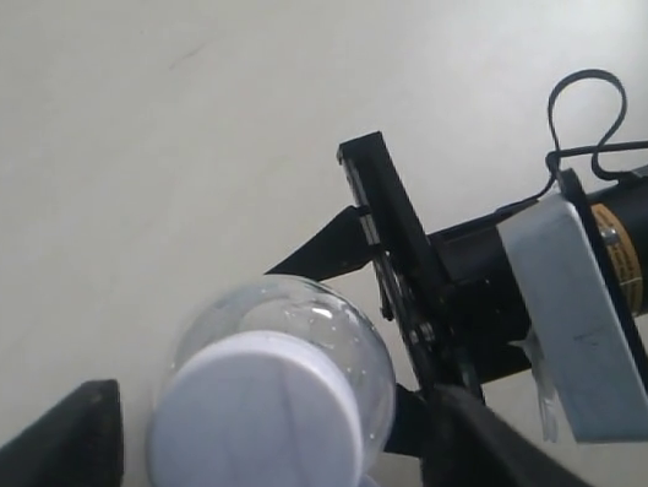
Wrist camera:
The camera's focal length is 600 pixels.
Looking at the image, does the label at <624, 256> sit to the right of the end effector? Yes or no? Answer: Yes.
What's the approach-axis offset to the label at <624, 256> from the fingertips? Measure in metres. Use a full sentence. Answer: To be level with the label at <624, 256>, the gripper must still advance 0.105 m.
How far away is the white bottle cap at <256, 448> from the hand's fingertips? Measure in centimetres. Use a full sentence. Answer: The straight-line distance between the gripper tips and the white bottle cap at <256, 448> is 2.3 cm.
